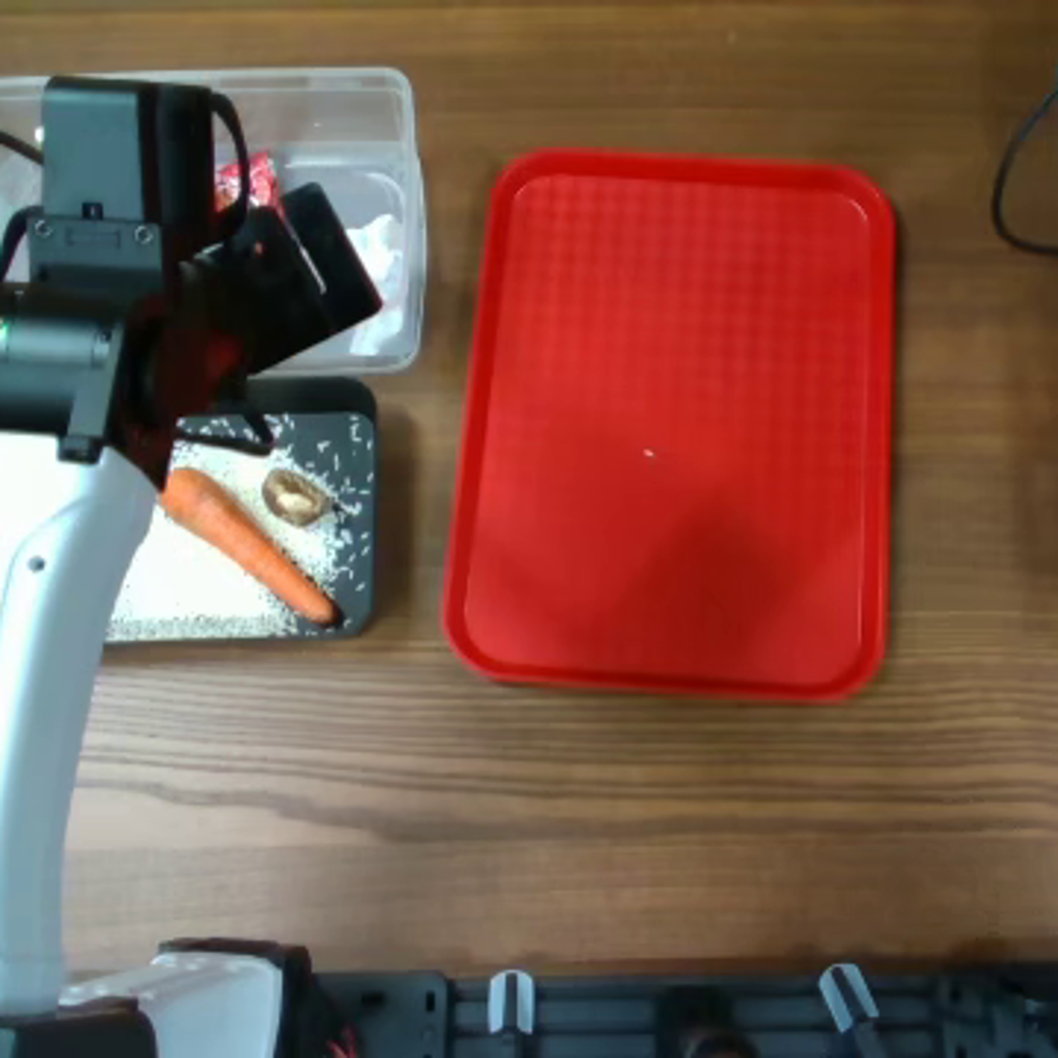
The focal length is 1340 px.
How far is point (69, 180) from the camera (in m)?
0.486
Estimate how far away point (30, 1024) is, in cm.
38.0
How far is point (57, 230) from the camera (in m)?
0.491
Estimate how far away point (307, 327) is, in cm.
62.4
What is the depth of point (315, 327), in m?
0.624
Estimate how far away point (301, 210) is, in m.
0.636
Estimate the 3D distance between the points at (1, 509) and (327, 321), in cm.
22.5
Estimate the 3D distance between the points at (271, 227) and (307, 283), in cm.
2.9
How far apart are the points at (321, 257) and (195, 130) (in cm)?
12.8
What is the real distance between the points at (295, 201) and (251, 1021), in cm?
39.4
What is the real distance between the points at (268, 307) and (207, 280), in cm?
6.3
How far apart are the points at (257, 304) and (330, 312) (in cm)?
3.7
